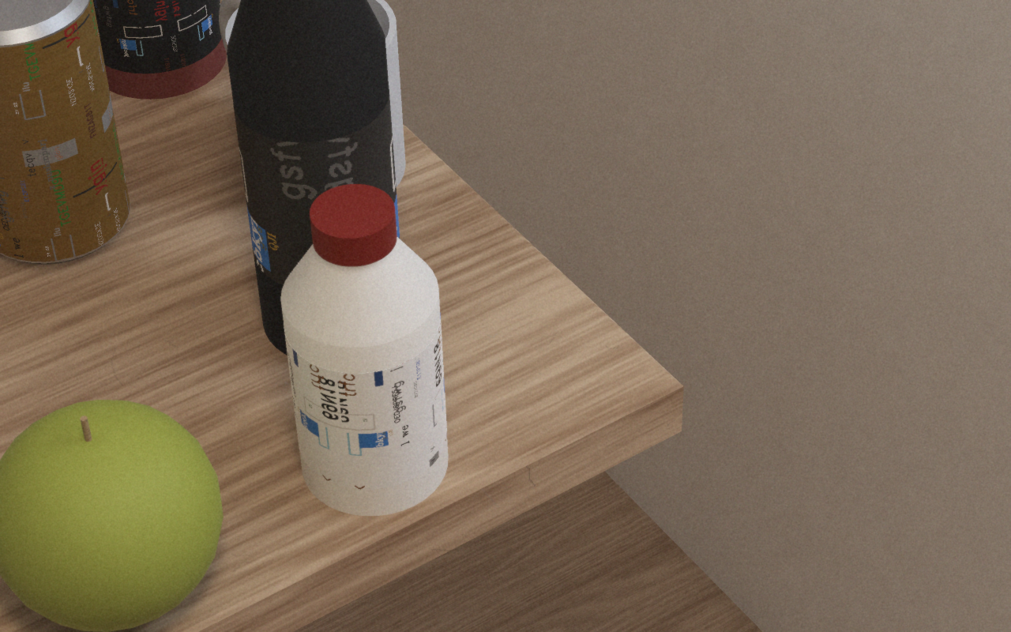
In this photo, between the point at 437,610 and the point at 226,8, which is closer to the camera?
the point at 226,8

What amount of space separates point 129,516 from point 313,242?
114 millimetres

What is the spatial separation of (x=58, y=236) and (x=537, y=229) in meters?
0.75

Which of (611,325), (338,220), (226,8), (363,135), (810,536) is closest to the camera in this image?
(338,220)

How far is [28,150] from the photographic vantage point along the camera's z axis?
86.6cm

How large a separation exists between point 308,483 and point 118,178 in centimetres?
18.5

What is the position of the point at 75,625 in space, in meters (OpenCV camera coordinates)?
(-0.150, 0.108, 0.733)

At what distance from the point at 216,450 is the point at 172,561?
0.11 m

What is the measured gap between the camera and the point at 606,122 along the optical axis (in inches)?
57.45

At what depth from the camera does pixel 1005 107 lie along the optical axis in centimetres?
109.1

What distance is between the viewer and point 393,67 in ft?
2.98

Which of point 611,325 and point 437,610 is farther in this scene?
point 437,610

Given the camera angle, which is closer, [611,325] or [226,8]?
[611,325]

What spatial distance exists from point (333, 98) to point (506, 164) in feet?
2.78

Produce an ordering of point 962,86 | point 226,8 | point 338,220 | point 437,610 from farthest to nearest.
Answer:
point 437,610, point 962,86, point 226,8, point 338,220

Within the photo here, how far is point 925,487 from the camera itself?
130.0 centimetres

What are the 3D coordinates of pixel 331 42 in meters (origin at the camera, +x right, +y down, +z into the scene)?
(-0.064, -0.100, 0.765)

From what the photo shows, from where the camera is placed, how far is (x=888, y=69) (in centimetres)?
116.3

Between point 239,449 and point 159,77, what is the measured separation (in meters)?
0.24

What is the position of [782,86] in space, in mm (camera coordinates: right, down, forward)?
(166, -138, 1258)

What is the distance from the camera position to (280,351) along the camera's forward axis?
2.851ft

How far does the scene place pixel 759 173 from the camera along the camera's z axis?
131.8 cm

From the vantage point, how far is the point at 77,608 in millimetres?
723
